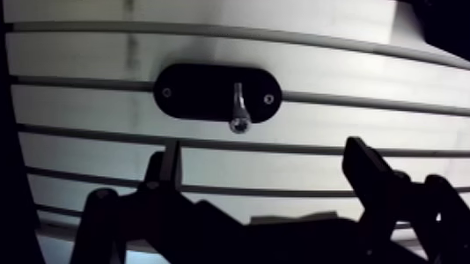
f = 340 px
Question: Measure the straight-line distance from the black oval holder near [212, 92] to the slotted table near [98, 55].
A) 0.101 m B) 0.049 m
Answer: A)

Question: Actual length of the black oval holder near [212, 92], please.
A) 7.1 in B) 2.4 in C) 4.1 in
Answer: C)

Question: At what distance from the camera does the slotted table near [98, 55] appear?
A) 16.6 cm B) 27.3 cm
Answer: B)

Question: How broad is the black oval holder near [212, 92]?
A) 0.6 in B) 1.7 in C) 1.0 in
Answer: B)

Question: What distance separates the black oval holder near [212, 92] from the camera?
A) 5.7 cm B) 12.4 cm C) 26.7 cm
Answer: C)

